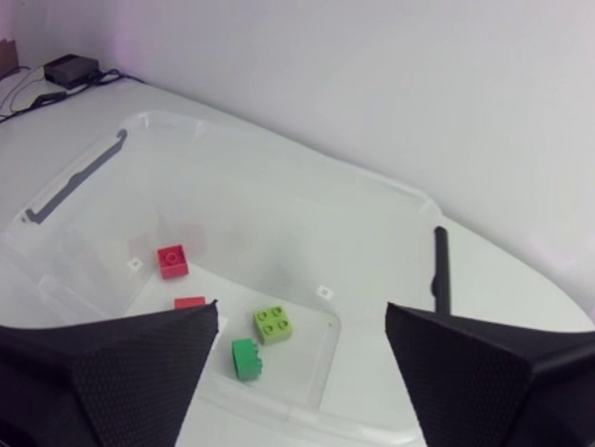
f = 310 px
How far does the red brick at 172,258 lie from the point of view of this shot in millimetres? Spell it out.

Three hundred thirty-nine millimetres

Tell me how wide the light green brick at 277,322 is. (Unit: millimetres) Spell it out.

Thirty-four millimetres

Which one is deeper in the image, the dark green brick at 246,359 or the light green brick at 277,322?

The light green brick

Please estimate how far the light green brick at 277,322 lies from the dark green brick at 246,359. (Unit: millimetres) Spell it out.

Fifty-nine millimetres

